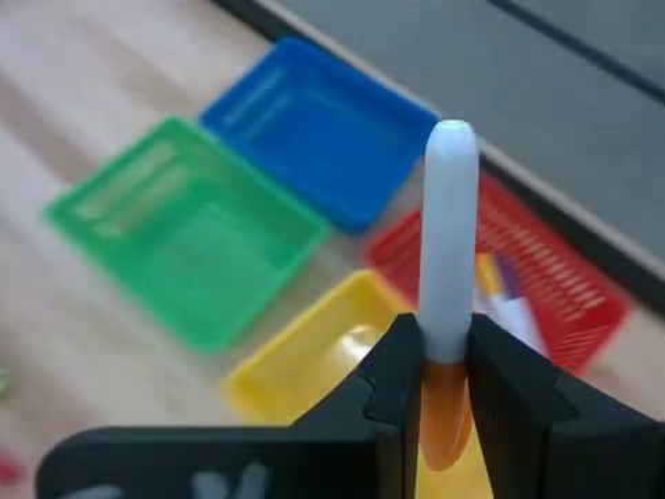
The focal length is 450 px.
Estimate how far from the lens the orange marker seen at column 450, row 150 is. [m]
0.09 m

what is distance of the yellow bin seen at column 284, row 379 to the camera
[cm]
31 cm

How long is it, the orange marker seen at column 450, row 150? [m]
0.08 m

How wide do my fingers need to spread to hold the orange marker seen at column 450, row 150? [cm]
1 cm

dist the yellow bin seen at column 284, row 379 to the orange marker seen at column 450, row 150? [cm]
25 cm

